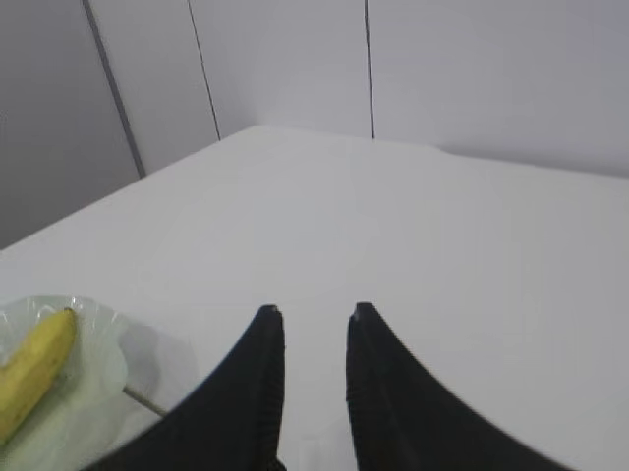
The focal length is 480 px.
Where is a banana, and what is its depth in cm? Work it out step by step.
Location: (34, 373)
Edge pixels: (11, 358), (49, 387)
Size in pixels = sqrt((49 - 11)**2 + (387 - 358)**2) = 48 px
Real size ~ 4.1 cm
Distance = focal length * real size / size in pixels = 480 * 4.1 / 48 = 41.0 cm
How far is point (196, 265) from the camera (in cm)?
60.2
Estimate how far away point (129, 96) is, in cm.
136.8
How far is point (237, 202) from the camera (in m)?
0.74
